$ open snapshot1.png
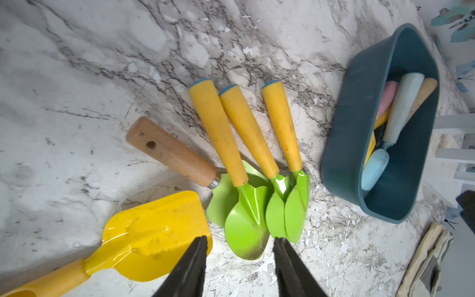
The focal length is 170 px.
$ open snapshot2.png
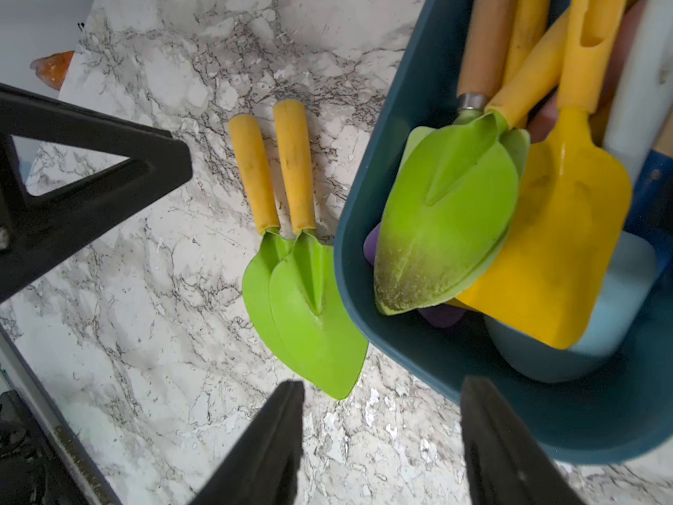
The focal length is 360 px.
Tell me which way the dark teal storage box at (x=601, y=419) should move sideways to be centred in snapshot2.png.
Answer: left
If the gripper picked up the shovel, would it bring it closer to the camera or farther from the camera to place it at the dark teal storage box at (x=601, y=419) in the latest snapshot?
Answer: closer
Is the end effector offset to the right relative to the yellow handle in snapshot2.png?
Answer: yes
